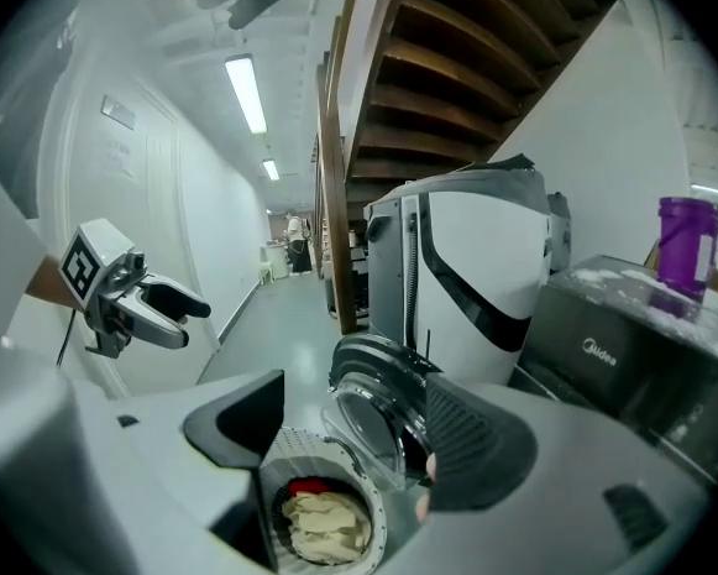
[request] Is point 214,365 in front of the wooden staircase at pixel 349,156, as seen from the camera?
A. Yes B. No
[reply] B
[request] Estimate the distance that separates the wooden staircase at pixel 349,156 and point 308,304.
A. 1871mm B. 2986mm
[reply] A
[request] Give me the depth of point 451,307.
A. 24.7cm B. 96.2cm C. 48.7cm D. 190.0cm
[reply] C
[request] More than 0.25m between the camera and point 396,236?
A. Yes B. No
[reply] A
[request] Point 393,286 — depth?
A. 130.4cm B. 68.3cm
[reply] B
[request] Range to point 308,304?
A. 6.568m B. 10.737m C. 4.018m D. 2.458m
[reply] D
